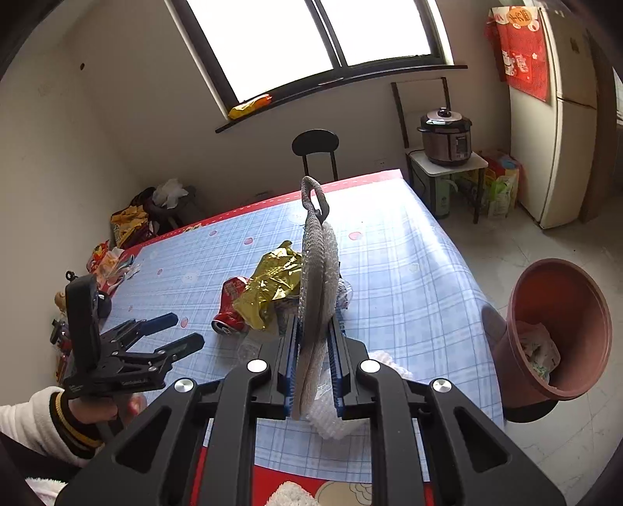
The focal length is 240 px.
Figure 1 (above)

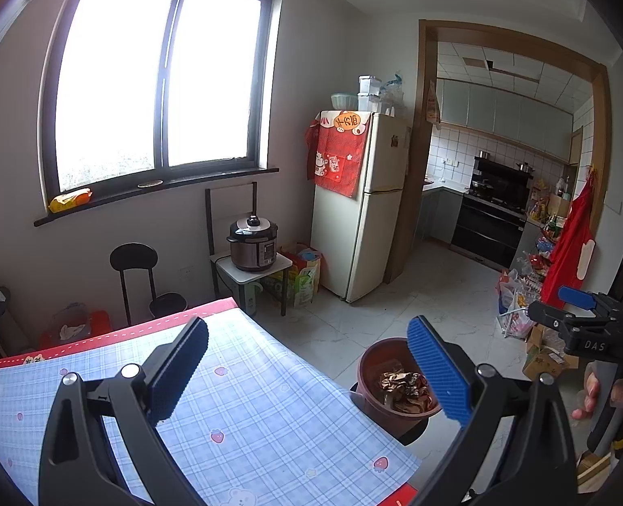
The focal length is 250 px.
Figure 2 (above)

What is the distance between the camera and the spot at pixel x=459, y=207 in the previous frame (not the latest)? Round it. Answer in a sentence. Its depth is about 54 inches.
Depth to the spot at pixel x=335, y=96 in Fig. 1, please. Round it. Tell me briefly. Close to 43 inches.
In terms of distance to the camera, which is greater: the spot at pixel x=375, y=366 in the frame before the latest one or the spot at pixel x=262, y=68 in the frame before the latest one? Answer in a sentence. That would be the spot at pixel x=262, y=68 in the frame before the latest one.
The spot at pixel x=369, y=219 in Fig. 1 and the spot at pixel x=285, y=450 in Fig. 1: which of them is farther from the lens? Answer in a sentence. The spot at pixel x=369, y=219 in Fig. 1 sits farther back.
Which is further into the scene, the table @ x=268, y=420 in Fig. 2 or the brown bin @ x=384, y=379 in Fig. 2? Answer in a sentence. The brown bin is further away.
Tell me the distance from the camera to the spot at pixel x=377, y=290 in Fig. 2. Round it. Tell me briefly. Around 82 inches.
